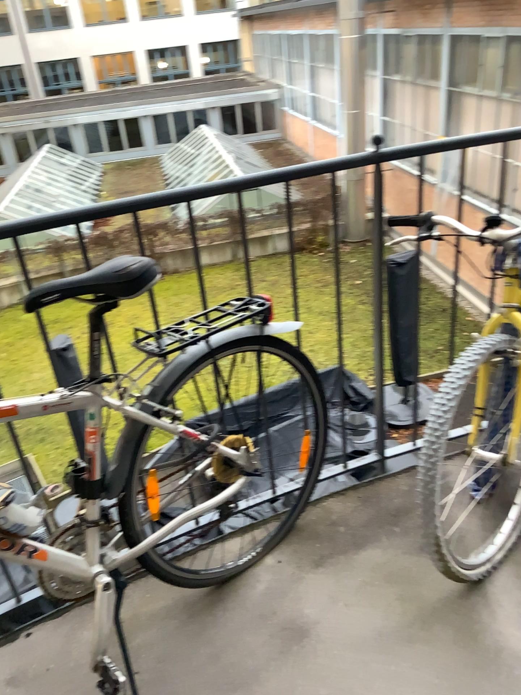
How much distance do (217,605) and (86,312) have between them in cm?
85

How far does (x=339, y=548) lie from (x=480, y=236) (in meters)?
0.93

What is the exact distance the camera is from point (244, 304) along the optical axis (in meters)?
1.41

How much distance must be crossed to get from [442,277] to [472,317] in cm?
15

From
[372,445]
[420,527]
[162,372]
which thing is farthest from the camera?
[372,445]

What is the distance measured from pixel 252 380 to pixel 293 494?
460 millimetres

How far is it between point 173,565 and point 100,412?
53 centimetres

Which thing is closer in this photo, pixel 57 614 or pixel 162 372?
pixel 162 372

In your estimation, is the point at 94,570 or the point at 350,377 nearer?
the point at 94,570

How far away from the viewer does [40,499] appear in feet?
3.80

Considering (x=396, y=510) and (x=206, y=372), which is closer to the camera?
(x=206, y=372)

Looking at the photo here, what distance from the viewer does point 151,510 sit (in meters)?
1.40

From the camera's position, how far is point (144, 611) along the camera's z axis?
152cm

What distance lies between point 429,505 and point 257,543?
509 millimetres

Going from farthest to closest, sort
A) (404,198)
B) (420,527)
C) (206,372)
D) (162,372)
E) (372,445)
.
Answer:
(372,445), (420,527), (404,198), (206,372), (162,372)

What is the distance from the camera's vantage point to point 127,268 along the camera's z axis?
1.15 meters

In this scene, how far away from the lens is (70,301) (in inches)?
48.2

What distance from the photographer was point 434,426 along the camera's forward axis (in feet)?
4.40

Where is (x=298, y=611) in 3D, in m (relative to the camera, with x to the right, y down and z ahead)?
(0.10, 0.67, 1.48)

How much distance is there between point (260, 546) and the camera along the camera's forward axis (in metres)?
1.66

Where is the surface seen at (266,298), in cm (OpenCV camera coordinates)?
(1, -13, 153)

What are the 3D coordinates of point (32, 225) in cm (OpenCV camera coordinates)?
(-48, -26, 120)

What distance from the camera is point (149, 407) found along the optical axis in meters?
1.26
